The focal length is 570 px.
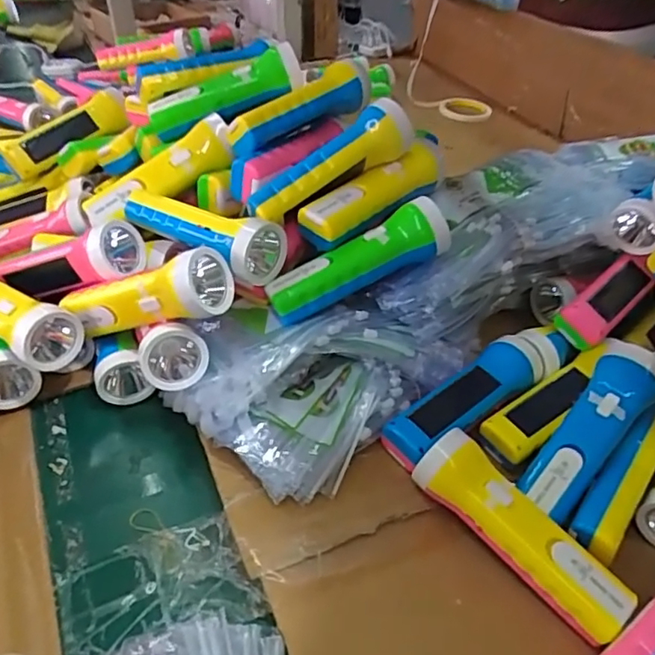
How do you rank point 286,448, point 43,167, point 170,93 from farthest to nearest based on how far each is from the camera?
point 43,167 → point 170,93 → point 286,448

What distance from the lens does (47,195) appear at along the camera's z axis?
678 millimetres

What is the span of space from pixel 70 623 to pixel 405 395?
298mm

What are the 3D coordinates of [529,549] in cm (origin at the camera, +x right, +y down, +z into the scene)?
(13.8, 15.2, 39.2)

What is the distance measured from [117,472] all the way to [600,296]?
0.503 metres

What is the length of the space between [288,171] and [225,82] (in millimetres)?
173

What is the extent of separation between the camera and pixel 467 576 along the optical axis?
40.5cm

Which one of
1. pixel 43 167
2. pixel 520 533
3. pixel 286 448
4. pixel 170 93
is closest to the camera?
pixel 520 533

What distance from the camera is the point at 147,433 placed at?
516mm

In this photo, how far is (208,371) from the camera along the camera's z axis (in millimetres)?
476

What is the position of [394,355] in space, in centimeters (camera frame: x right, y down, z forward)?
(5.7, 2.4, 48.9)

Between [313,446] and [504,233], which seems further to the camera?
[504,233]

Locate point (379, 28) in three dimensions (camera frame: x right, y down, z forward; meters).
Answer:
(0.114, -0.653, 1.248)

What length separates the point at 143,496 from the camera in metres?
0.463

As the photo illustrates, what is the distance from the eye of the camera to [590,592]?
1.223 feet

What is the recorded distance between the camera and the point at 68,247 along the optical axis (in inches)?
20.37

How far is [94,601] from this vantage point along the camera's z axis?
40.0 centimetres

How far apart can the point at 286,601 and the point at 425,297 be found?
0.266 metres

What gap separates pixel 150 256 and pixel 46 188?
0.793ft

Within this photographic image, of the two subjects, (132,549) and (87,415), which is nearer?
(132,549)

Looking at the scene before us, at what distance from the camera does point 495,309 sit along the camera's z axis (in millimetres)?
599

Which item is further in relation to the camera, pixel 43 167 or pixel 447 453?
pixel 43 167

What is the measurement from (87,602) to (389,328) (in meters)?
0.312
